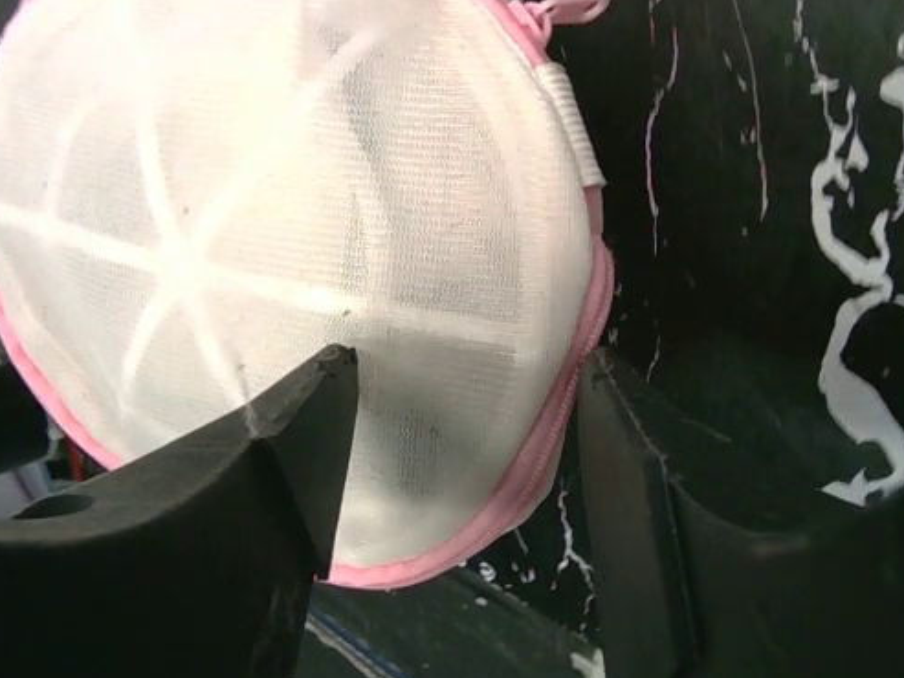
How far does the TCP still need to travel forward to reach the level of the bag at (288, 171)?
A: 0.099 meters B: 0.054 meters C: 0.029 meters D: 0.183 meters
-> C
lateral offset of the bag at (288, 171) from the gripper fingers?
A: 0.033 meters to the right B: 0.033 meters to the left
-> B
